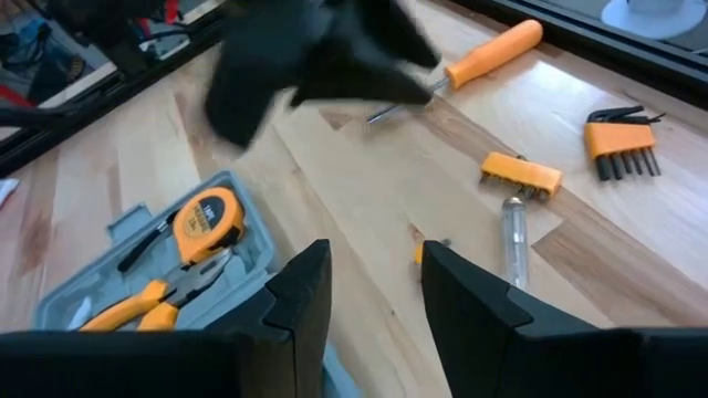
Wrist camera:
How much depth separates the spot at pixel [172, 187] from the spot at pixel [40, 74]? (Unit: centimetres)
My estimate is 175.6 cm.

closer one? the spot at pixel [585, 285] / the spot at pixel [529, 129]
The spot at pixel [585, 285] is nearer.

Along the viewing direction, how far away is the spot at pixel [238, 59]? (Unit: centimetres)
12.1 cm from the camera.

